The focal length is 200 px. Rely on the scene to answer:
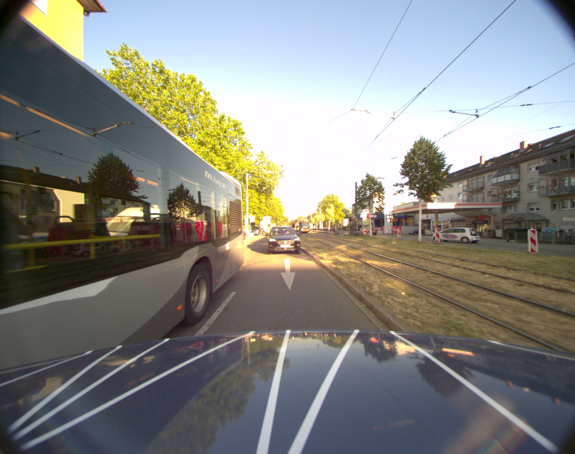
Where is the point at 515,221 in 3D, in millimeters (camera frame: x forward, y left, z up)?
(29307, -32996, 1143)

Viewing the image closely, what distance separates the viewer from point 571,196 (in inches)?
995

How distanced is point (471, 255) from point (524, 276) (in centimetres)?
444

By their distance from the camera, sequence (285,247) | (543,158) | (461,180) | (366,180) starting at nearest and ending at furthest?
(285,247) → (366,180) → (543,158) → (461,180)

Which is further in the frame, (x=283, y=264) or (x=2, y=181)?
(x=283, y=264)

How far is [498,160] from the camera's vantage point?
37969 millimetres

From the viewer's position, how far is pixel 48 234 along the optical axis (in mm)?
3215

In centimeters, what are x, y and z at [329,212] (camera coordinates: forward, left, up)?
(5180, -1051, 427)

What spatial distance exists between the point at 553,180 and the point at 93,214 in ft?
152

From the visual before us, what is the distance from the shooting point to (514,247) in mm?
16395

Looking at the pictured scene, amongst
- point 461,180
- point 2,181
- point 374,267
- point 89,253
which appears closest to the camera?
point 89,253

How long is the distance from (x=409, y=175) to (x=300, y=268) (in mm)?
12668

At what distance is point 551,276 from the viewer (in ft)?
21.6

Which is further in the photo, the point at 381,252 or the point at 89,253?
the point at 381,252

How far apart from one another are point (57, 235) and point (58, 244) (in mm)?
199

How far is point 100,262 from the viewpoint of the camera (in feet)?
5.52

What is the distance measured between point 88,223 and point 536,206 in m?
47.2

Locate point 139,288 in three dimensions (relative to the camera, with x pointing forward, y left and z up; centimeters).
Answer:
(206, 152, -61)

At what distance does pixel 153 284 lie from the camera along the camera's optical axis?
2248 millimetres

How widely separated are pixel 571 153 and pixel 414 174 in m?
27.8

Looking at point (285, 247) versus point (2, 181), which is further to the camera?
point (285, 247)

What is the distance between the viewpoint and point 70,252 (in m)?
3.14

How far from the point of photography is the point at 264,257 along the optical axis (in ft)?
37.2
